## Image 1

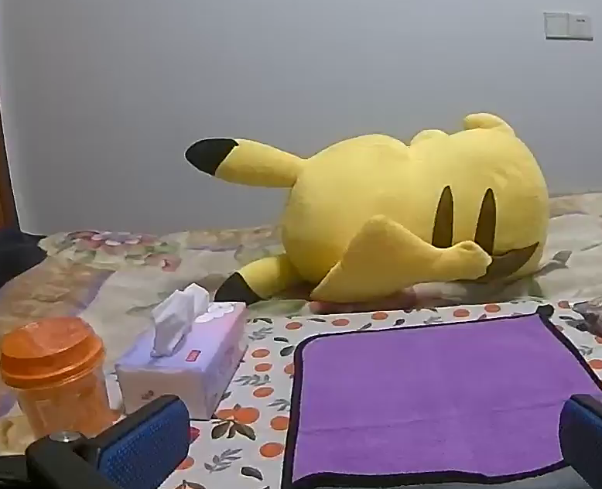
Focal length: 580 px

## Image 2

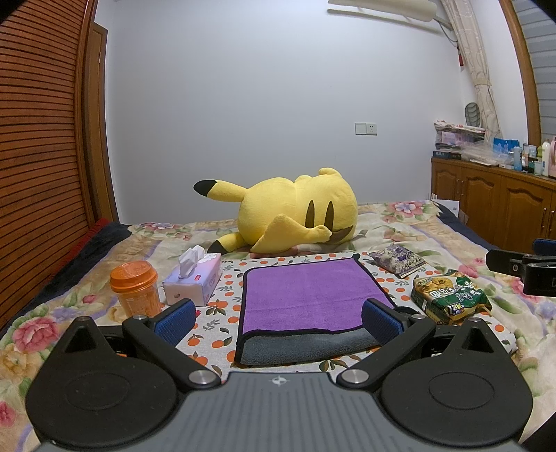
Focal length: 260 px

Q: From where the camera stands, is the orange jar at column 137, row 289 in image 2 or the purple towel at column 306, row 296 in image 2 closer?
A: the orange jar
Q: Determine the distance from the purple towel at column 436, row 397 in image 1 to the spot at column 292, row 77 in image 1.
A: approximately 1458mm
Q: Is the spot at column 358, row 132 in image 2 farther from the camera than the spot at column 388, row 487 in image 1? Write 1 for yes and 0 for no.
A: 1
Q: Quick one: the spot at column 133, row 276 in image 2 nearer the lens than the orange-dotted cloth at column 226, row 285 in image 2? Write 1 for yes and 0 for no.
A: 1
